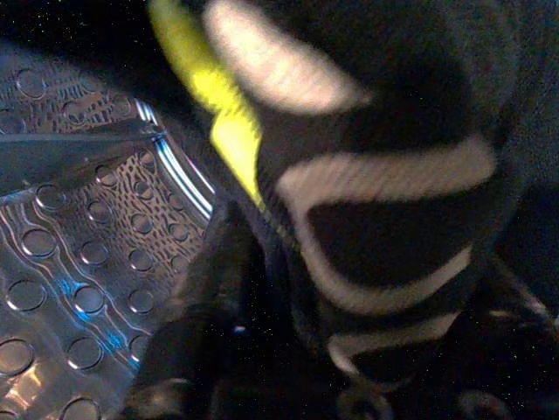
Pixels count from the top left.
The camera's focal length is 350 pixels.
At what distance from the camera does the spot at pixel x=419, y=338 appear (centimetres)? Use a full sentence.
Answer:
The distance between the lens and the spot at pixel x=419, y=338 is 5.6 cm.
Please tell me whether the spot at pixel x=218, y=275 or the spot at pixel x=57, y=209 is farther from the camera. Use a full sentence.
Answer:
Comparing the spot at pixel x=218, y=275 with the spot at pixel x=57, y=209, the object at greater depth is the spot at pixel x=57, y=209.
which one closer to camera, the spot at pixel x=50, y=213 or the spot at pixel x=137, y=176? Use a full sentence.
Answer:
Looking at the spot at pixel x=50, y=213 and the spot at pixel x=137, y=176, the camera sits closer to the spot at pixel x=50, y=213.
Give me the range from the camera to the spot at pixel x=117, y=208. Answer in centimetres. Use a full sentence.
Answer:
The spot at pixel x=117, y=208 appears at a camera distance of 39.7 cm.
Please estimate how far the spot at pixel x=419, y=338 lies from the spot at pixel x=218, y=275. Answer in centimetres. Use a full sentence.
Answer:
The distance separating the spot at pixel x=419, y=338 and the spot at pixel x=218, y=275 is roughly 3.4 cm.
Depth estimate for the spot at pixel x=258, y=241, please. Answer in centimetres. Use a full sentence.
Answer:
The spot at pixel x=258, y=241 appears at a camera distance of 6.3 cm.
